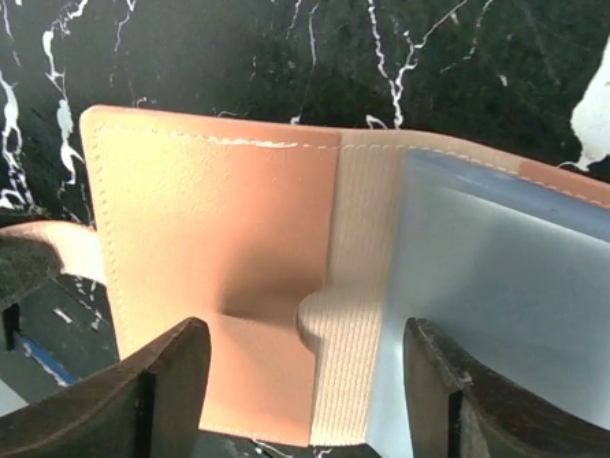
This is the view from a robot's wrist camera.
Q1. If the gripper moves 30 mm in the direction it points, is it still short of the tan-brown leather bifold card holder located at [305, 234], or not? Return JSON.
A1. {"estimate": false}

